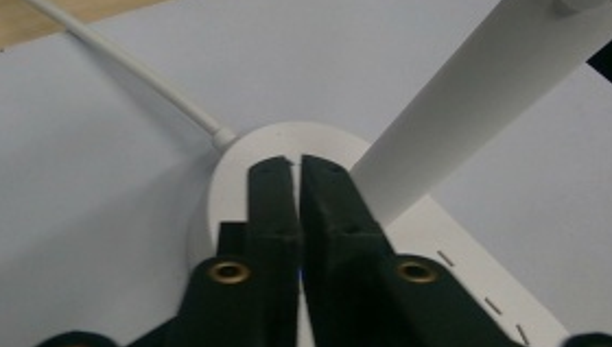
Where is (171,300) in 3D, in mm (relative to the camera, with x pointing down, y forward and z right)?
(46, 167, -49)

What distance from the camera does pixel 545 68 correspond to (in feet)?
0.34

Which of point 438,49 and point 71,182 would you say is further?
point 438,49

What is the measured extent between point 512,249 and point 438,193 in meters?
0.05

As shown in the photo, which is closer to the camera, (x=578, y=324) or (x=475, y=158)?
(x=578, y=324)

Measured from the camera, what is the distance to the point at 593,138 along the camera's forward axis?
0.36 metres

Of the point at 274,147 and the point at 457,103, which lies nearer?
the point at 457,103

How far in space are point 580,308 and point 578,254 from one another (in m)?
0.04

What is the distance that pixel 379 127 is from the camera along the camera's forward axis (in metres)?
0.27

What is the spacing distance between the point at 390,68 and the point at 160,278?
7.85 inches

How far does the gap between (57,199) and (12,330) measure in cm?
4.9

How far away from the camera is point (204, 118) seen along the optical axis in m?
0.20

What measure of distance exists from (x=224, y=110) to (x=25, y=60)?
9.2 cm

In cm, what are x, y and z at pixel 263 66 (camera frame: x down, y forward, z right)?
(-5.8, 25.7, -2.4)

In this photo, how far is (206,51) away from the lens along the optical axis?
24.5 cm

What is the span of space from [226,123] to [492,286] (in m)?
0.13

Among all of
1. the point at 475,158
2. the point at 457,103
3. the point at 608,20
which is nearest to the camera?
the point at 608,20

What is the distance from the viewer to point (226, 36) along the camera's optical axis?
0.26m

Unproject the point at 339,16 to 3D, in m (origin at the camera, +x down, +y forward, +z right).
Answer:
(-0.103, 0.314, 0.021)

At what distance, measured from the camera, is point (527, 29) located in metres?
0.10

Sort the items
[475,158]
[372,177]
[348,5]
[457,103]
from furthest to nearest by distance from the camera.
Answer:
[348,5], [475,158], [372,177], [457,103]

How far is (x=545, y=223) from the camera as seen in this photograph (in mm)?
282

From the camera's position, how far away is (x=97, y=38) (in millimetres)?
209
